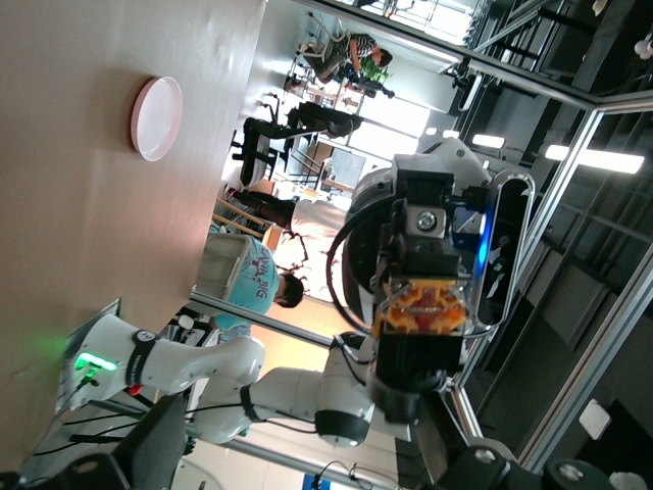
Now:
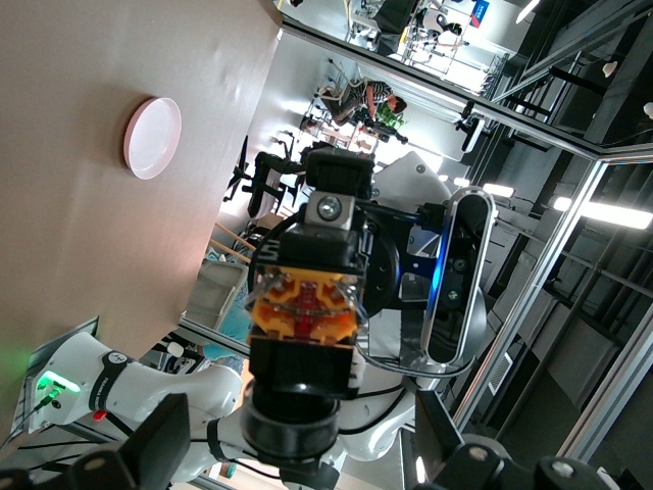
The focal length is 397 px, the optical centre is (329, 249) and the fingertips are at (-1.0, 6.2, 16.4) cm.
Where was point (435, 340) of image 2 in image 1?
[482, 305]
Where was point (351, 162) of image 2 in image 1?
[435, 177]
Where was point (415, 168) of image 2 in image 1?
[455, 153]
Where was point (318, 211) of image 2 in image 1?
[417, 225]
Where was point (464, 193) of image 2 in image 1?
[507, 177]
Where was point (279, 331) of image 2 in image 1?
[407, 327]
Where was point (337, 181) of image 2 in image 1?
[424, 194]
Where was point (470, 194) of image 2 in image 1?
[512, 178]
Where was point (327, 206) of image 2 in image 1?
[423, 220]
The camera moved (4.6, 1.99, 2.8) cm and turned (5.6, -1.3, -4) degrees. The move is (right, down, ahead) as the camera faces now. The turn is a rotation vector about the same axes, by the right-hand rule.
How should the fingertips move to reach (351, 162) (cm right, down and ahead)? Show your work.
Same point in image 1: (435, 177)
Lens distortion: small
Without the rotation = (435, 177) rotated by (-5.6, 1.3, 4) degrees = (447, 224)
Disparity in x = 447 − 351 = 96 px
Pixels from centre = 447 − 329 = 118 px
Depth = (focal length × move right − pixels from centre × move ahead) ÷ disparity = (397 × 4.6 − 118 × 2.8) ÷ 96 = (1826.2 − 330.4) ÷ 96 = 1495.8 ÷ 96 = 15.6 cm
Right of the camera = (x − centre x) × depth ÷ focal length = (351 − 329) × 15.6 ÷ 397 = 0.9 cm
Down from the camera = (y − centre y) × depth ÷ focal length = (162 − 249) × 15.6 ÷ 397 = -3.4 cm
From the fingertips = (right, down, depth) − fingertips = (0.9, -3.4, 15.6) − (-1.0, 6.2, 16.4) = (1.9, -9.6, -0.8) cm
Would closing now pinch that exact spot? no
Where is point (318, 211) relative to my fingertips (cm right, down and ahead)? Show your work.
Same point in image 1: (417, 225)
Lens distortion: small
Without the rotation = (417, 225) rotated by (-5.6, 1.3, 4) degrees = (427, 270)
Disparity in x = 427 − 318 = 109 px
Pixels from centre = 427 − 329 = 98 px
Depth = (focal length × move right − pixels from centre × move ahead) ÷ disparity = (397 × 4.6 − 98 × 2.8) ÷ 109 = (1826.2 − 274.4) ÷ 109 = 1551.8 ÷ 109 = 14.2 cm
Right of the camera = (x − centre x) × depth ÷ focal length = (318 − 329) × 14.2 ÷ 397 = -0.4 cm
Down from the camera = (y − centre y) × depth ÷ focal length = (211 − 249) × 14.2 ÷ 397 = -1.4 cm
From the fingertips = (right, down, depth) − fingertips = (-0.4, -1.4, 14.2) − (-1.0, 6.2, 16.4) = (0.6, -7.6, -2.2) cm
Would closing now pinch that exact spot? no
